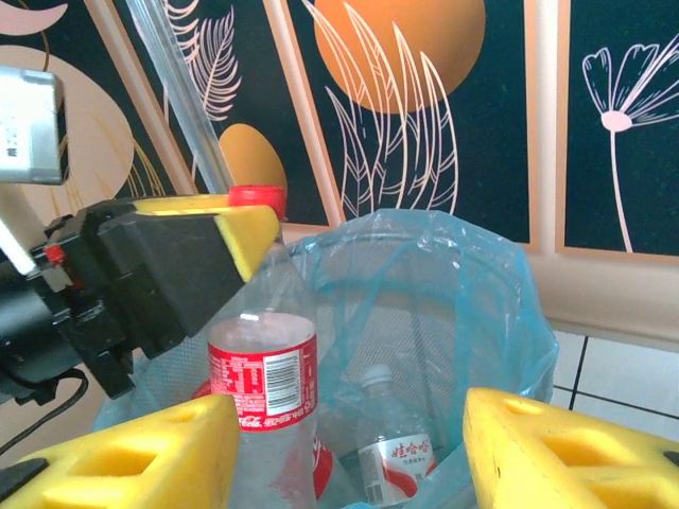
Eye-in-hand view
Could you estimate how far the white-capped bottle at <390, 451> is from the camera in centimeters? Leave out the unit. -> 35.9
Could you estimate how far point <598, 391> is from the camera in centimeters? Leave out the unit. -> 48.9
Could you estimate how far point <546, 438> is from the camera in centimeters? Leave out the unit. -> 6.8
